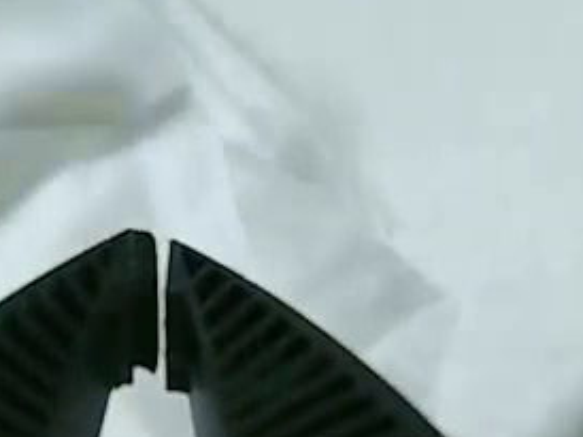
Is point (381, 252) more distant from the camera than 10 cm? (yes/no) Yes.
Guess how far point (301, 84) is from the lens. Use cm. Approximately 25.0 cm.
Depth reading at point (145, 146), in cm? Approximately 24.3 cm.
